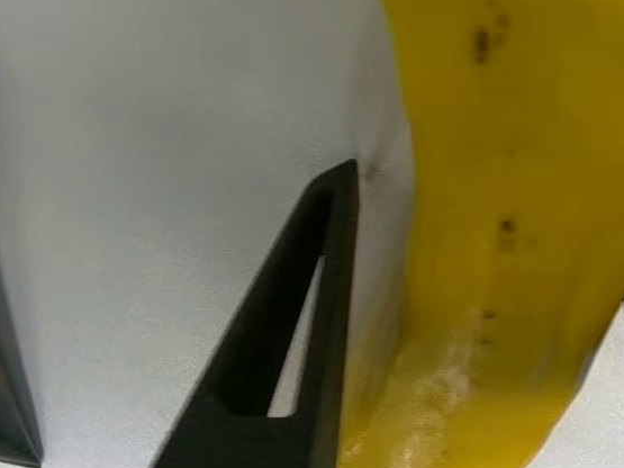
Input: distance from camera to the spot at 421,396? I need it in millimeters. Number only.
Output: 119
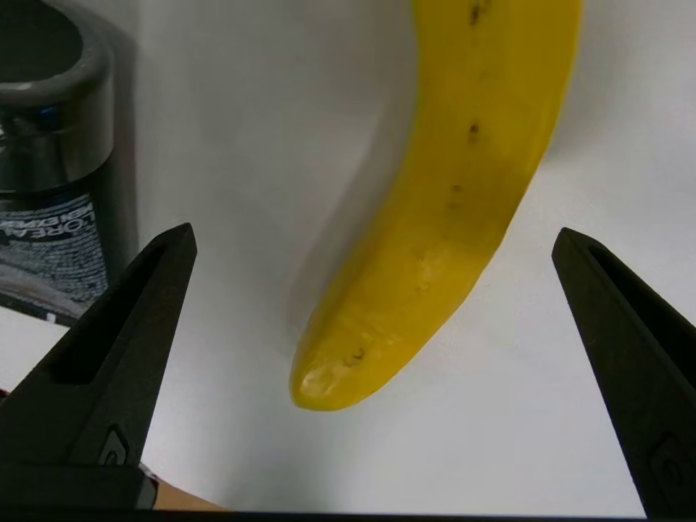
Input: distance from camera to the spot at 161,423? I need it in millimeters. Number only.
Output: 242
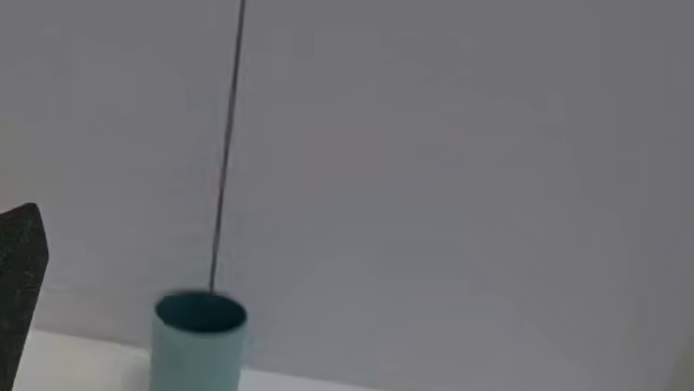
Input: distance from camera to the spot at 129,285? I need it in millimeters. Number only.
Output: 741
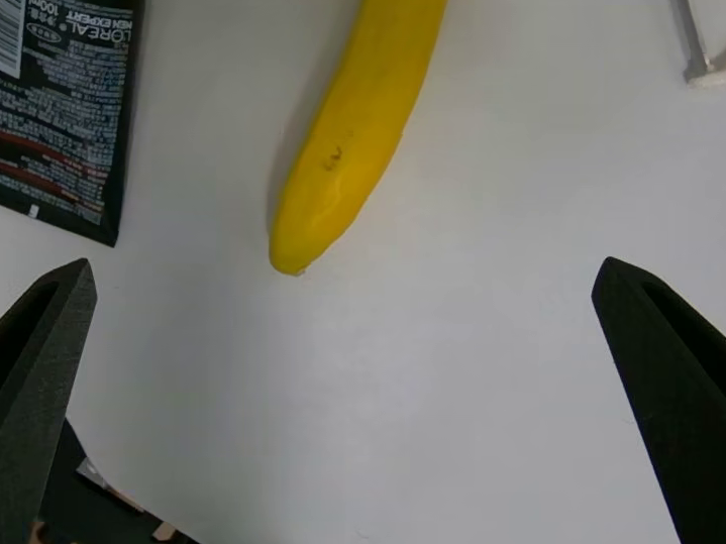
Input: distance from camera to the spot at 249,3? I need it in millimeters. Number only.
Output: 264
